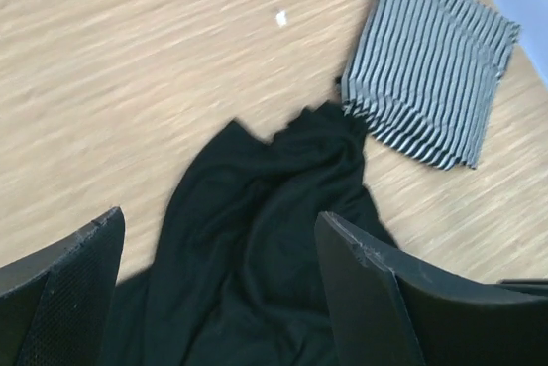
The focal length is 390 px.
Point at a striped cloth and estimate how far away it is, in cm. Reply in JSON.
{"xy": [423, 73], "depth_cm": 46.8}
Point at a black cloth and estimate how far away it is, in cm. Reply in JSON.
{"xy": [223, 324], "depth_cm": 40.1}
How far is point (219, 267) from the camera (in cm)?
40.6
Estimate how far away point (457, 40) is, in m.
0.481
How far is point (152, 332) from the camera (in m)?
0.386
